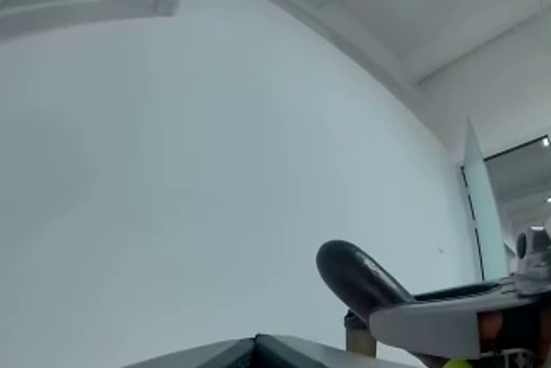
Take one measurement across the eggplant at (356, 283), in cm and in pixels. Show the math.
True size ≈ 4.3 cm
Endpoints: (340, 300), (377, 263)
Size in pixels = √((377 − 340)² + (300 − 263)²) = 52 px
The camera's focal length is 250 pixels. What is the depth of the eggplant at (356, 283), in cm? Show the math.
Distance from the camera = focal length × true size ÷ size in pixels = 250 × 4.3 ÷ 52 = 20.7 cm
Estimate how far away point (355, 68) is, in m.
1.304
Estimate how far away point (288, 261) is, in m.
0.742
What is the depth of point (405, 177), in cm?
129.5
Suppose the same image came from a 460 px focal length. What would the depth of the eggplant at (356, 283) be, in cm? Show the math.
Distance from the camera = focal length × true size ÷ size in pixels = 460 × 4.3 ÷ 52 = 38.0 cm
